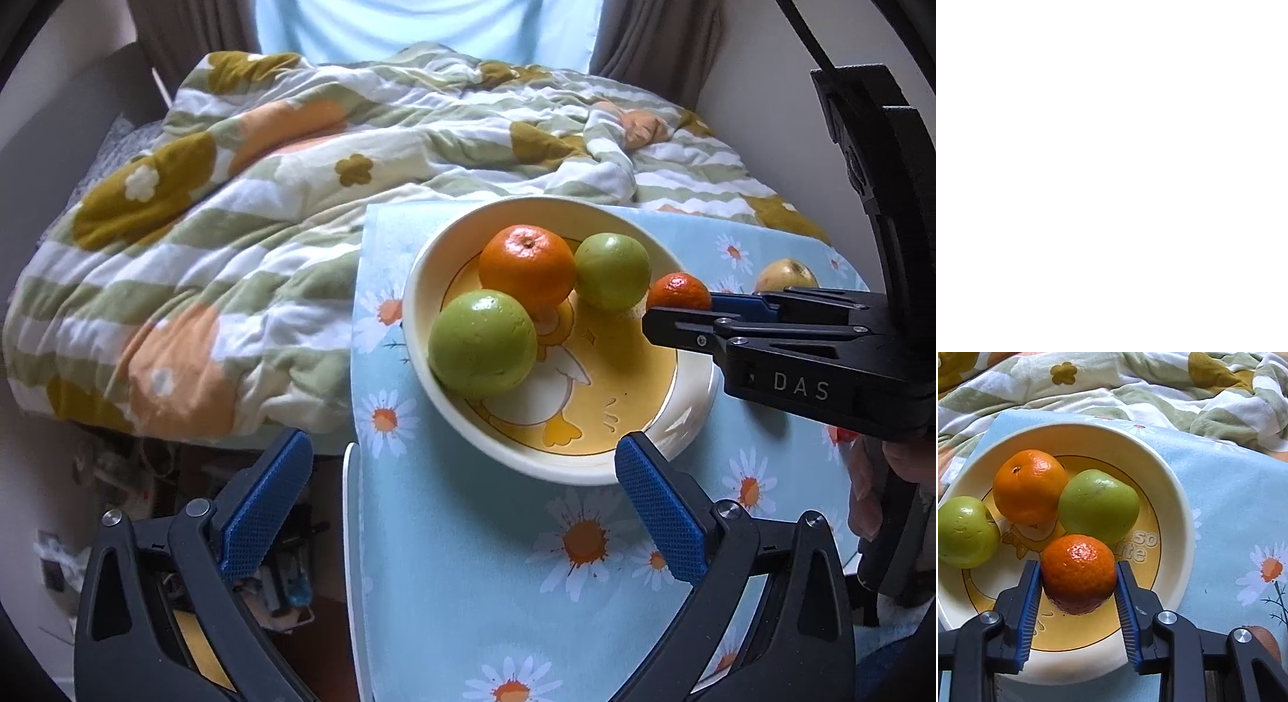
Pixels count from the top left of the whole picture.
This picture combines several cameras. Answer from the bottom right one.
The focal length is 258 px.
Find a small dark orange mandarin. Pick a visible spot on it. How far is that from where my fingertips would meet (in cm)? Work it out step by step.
Where the fingertips would meet: at (1077, 575), depth ~ 12.9 cm
Small dark orange mandarin: at (1078, 573), depth ~ 10.1 cm
Forward = object depth - fingertip depth = 10.1 - 12.9 = -2.8 cm
Right of the fingertips ~ 0.0 cm
Down from the fingertips ~ -0.9 cm
Distance = sqrt(forward**2 + right**2 + down**2) = sqrt((-2.8)**2 + 0.0**2 + (-0.9)**2) = 2.9 cm
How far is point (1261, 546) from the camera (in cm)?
16.3
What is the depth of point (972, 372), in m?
0.639
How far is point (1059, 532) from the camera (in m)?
0.198
